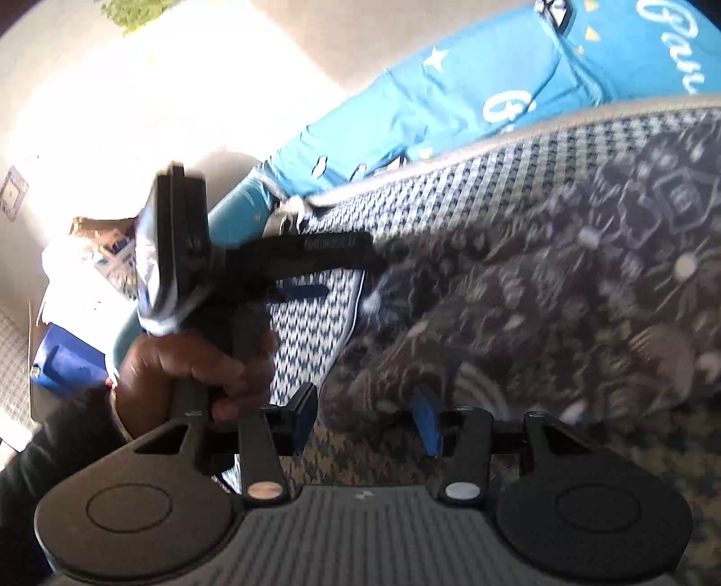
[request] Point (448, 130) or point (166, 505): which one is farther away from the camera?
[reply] point (448, 130)
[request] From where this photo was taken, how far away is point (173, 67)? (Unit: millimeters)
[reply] 660
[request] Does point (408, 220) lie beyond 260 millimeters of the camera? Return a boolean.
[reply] True
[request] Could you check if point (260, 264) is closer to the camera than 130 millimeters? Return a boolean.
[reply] False
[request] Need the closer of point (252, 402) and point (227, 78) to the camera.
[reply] point (252, 402)
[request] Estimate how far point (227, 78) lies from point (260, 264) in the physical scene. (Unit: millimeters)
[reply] 906
